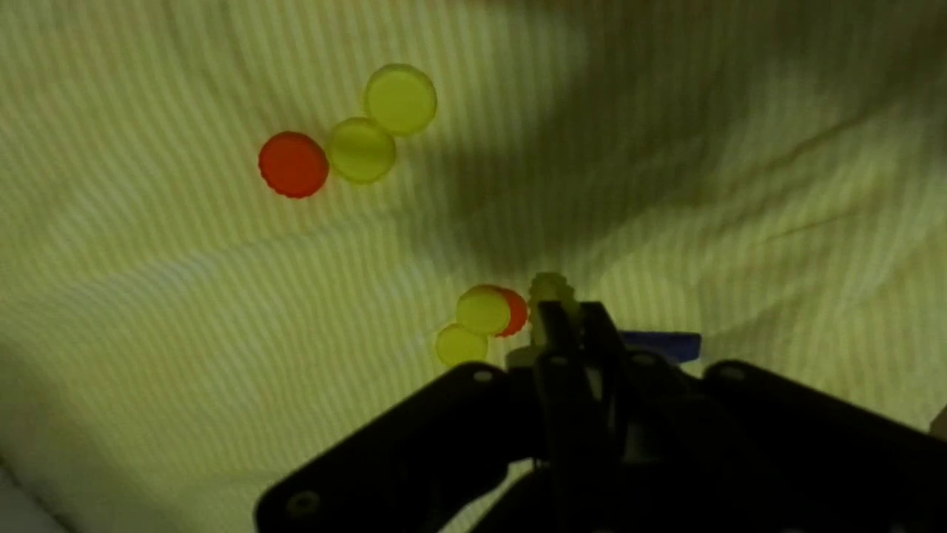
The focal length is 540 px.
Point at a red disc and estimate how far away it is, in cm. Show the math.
Position in the image: (293, 163)
Edge pixels: (270, 139), (316, 191)
Apparent size = √((316 − 270)² + (191 − 139)²) = 69 px
Real size ≈ 3.2 cm
Depth = focal length × real size / apparent size = 540 × 3.2 / 69 = 25.0 cm
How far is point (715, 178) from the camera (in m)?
0.262
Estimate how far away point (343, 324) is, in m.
0.326
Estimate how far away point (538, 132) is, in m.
0.258
